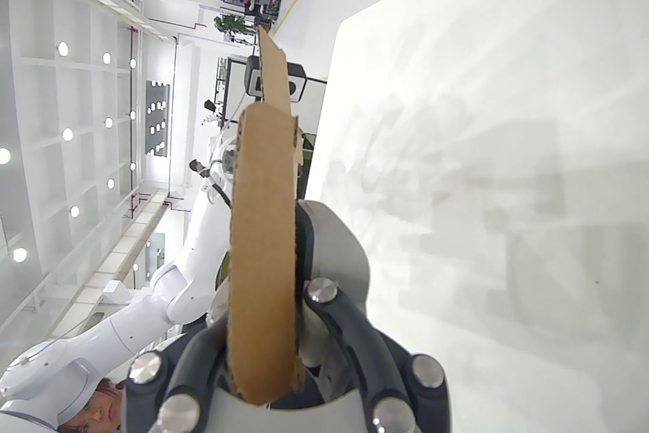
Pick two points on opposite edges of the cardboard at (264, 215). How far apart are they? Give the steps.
Real size: about 1.8 cm
Endpoints: (231, 216), (294, 215)
Apparent size = sqrt((294 - 231)^2 + (216 - 215)^2) = 63 px
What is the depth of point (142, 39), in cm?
585.6
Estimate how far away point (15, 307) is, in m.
3.908
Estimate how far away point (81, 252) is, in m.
5.319
